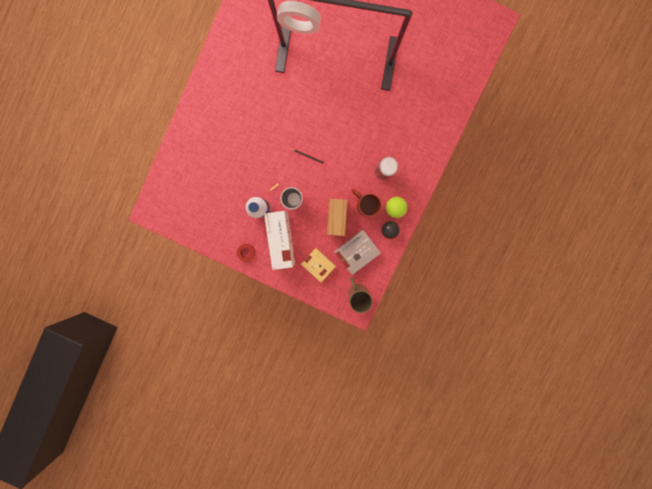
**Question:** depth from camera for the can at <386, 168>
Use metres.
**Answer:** 1.09 m

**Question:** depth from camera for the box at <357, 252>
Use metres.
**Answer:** 1.22 m

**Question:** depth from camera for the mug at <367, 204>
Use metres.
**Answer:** 1.23 m

